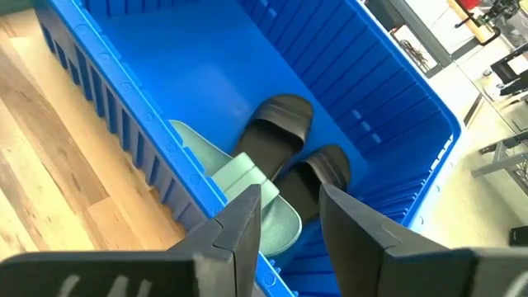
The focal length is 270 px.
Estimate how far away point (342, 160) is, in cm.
50.1
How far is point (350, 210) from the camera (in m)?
0.080
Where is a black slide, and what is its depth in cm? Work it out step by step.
Position in the image: (272, 140)
Edge pixels: (252, 117), (302, 148)
Span in the image = √((302 - 252)² + (148 - 117)²) = 59 px
Physical span ≈ 10.3 cm
Distance = focal length × physical span / span in the image = 270 × 10.3 / 59 = 47.1 cm
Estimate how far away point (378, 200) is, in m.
0.409
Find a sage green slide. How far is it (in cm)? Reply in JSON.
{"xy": [235, 173], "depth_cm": 34.7}
